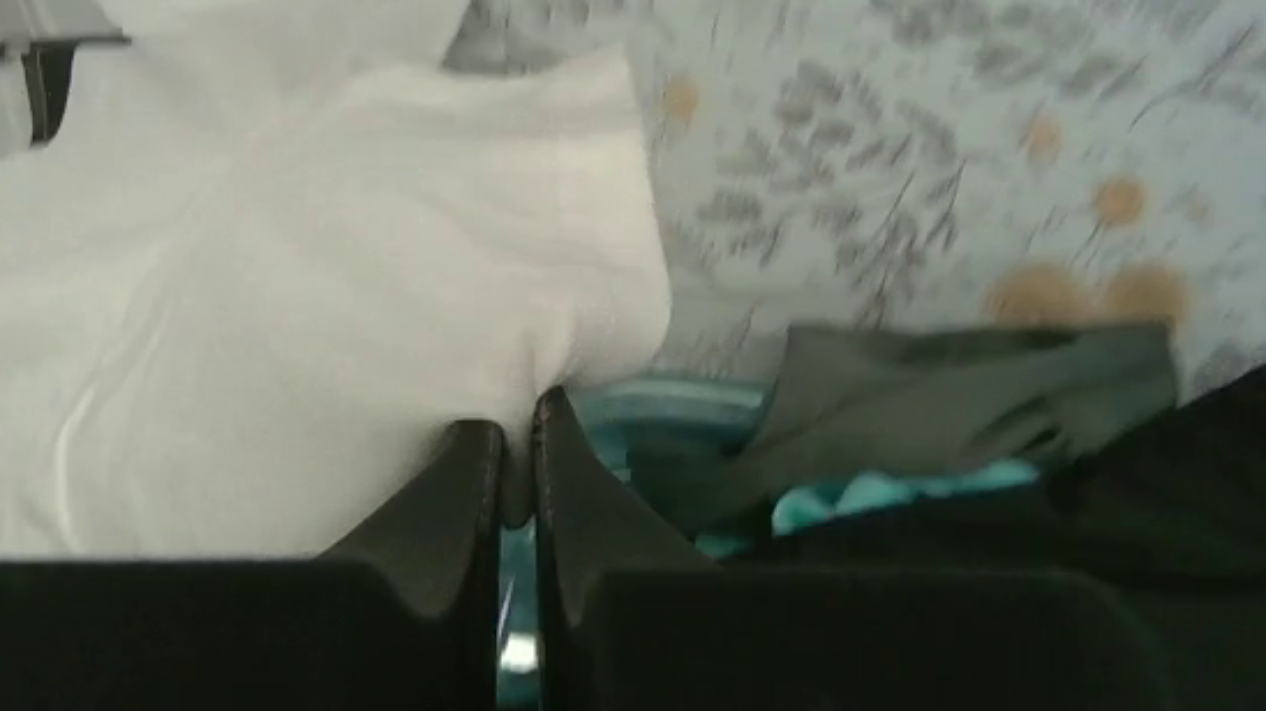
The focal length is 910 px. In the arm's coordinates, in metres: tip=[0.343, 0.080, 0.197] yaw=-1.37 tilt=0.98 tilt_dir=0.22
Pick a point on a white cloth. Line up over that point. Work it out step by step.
White cloth: pixel (3, 405)
Spot straight below the gripper: (544, 394)
Offset right in the picture ≈ -0.202 m
Offset up in the picture ≈ -0.005 m
Picture right, in the arm's axes = (cos(yaw), sin(yaw)) = (cos(-1.37), sin(-1.37)) = (0.199, -0.980)
Picture up, in the arm's axes = (-sin(yaw), cos(yaw)) = (0.980, 0.199)
Move = offset right × picture right + offset up × picture up = -0.202 × (0.199, -0.980) + (-0.005) × (0.980, 0.199) = (-0.045, 0.197) m
New position = tip + move = (0.343, 0.080) + (-0.045, 0.197) = (0.298, 0.277) m
Distance to move = √((-0.045)² + 0.197²) = 0.202 m
Lined up before moving (within 0.02 m)? 0.202 ≥ 0.02, so no
